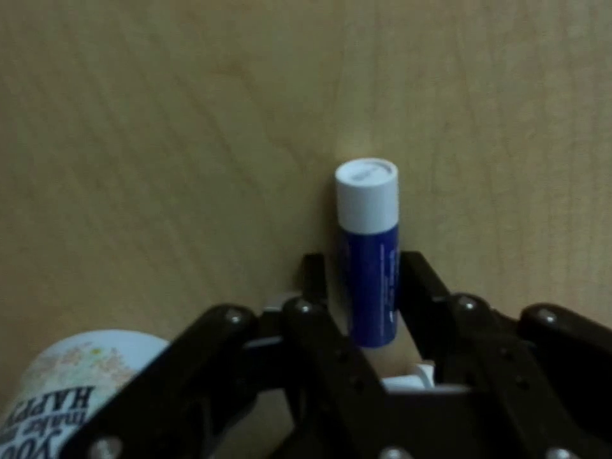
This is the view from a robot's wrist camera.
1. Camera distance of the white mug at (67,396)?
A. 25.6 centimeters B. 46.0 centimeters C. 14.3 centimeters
C. 14.3 centimeters
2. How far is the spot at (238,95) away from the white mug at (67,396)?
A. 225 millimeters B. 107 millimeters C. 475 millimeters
B. 107 millimeters
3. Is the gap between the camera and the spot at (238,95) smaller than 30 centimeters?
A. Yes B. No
A. Yes
